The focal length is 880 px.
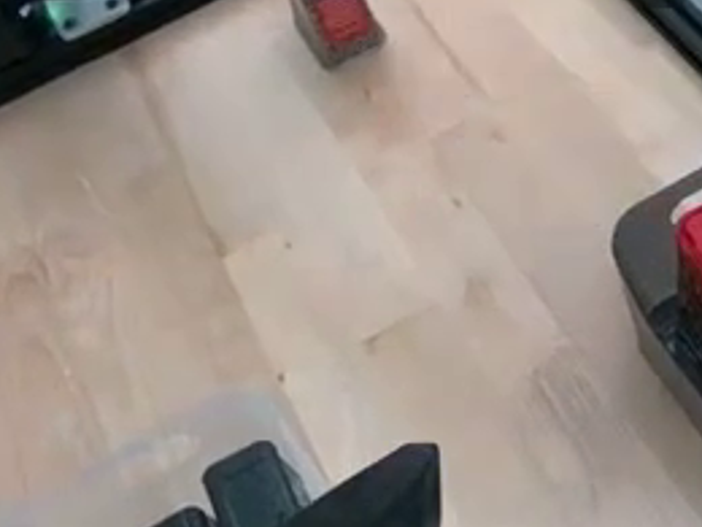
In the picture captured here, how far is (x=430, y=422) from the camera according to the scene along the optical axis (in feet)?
1.45

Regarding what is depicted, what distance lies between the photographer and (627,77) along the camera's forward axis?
521 millimetres

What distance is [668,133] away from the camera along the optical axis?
1.609 feet

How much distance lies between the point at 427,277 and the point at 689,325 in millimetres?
163

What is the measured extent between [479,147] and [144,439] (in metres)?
0.25

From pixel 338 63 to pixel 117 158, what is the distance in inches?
5.99

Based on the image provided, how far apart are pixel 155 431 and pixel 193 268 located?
10.0cm

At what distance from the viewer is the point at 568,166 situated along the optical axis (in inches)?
19.66

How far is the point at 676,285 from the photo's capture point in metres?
0.37

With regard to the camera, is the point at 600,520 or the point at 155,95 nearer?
the point at 600,520

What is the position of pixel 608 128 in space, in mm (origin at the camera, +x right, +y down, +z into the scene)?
(152, -81, 505)

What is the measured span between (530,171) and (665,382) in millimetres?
159

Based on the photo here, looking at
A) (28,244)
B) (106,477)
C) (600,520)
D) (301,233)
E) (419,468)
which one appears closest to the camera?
(419,468)

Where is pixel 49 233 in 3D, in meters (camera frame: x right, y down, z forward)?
(-0.176, -0.016, 0.590)

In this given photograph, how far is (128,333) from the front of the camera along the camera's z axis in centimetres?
53.0

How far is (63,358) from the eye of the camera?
53.5 centimetres

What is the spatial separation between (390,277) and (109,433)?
6.65 inches

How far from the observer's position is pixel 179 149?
59.7cm

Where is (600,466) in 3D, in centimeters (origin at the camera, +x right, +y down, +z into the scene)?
(11.9, 9.7, 40.0)

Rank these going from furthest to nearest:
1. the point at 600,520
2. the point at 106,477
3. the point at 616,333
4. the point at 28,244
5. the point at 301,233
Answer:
the point at 28,244
the point at 301,233
the point at 106,477
the point at 616,333
the point at 600,520

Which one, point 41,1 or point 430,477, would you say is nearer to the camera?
point 430,477

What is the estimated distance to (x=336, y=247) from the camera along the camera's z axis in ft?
1.70

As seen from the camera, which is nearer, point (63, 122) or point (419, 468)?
point (419, 468)
